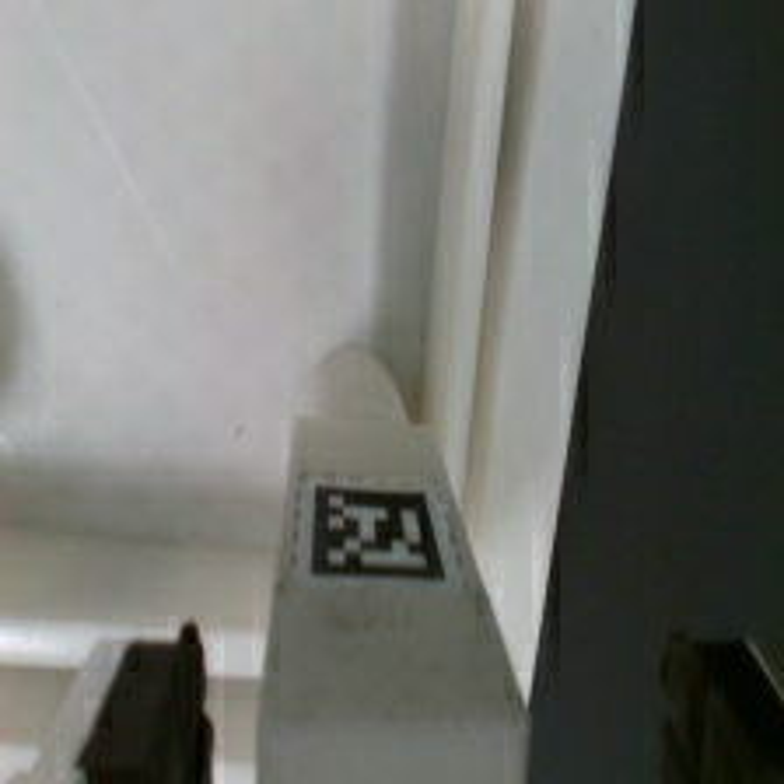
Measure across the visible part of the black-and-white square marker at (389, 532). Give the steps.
Physical span ≈ 2.0 cm
Opposite edges: (313, 532), (432, 532)
Span in the image = 432 - 313 = 119 px
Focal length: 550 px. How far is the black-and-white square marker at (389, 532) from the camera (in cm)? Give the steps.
Distance from the camera = focal length × physical span / span in the image = 550 × 2.0 / 119 = 9.2 cm
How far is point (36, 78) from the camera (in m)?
0.130
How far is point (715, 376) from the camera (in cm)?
18.0
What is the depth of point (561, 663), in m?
0.186
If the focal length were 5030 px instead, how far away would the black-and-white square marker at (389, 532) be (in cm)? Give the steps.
Distance from the camera = focal length × physical span / span in the image = 5030 × 2.0 / 119 = 84.5 cm
